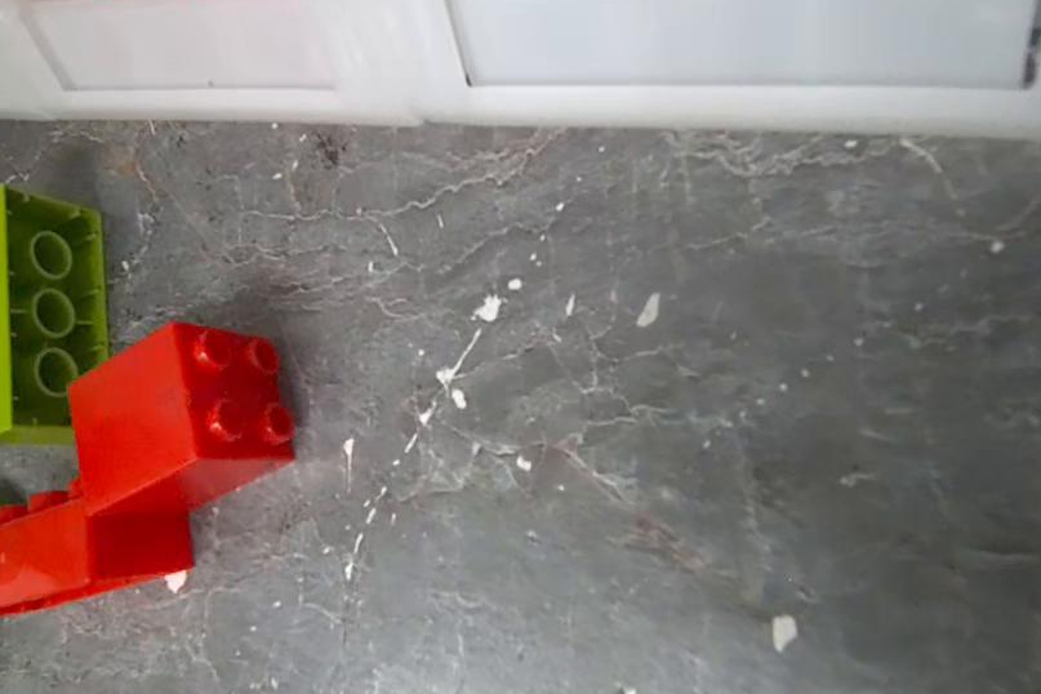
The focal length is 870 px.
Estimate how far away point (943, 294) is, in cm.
15.2
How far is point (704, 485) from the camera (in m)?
0.17
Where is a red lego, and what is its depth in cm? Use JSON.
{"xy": [181, 418], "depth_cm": 19.1}
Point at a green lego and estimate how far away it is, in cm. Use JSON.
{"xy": [35, 274], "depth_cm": 23.9}
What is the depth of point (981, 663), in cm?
14.3
